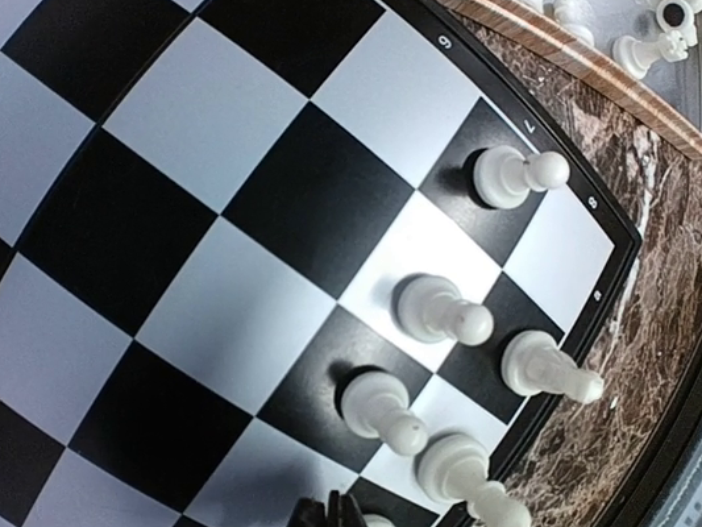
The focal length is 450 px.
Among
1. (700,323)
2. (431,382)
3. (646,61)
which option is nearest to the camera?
(431,382)

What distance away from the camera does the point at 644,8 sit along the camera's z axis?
0.15 m

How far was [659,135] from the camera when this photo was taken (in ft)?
0.51

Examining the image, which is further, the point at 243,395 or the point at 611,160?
the point at 611,160

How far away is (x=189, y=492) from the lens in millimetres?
91

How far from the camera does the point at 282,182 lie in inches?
3.67

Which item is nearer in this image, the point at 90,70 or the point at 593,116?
the point at 90,70

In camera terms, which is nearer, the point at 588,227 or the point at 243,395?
the point at 243,395

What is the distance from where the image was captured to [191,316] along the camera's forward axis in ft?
0.29

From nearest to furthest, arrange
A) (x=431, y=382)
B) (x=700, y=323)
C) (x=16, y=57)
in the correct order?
(x=16, y=57), (x=431, y=382), (x=700, y=323)

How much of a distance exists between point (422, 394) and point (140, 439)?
0.221 feet

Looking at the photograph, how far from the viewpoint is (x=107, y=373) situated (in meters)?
0.08

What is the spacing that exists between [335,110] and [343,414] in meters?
0.07

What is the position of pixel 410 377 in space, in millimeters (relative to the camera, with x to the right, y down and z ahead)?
(14, 27, 106)

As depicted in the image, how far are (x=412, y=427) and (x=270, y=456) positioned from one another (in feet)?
0.12

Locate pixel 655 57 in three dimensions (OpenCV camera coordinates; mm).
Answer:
(113, -76, 130)

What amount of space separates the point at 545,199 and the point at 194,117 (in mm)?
91

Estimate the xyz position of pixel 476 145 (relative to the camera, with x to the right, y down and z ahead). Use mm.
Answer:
(31, -29, 107)

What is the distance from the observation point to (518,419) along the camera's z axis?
4.66 inches

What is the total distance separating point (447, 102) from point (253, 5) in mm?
51

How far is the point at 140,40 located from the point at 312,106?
0.04 meters

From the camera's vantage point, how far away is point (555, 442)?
0.15m

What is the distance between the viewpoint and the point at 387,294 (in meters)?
0.10
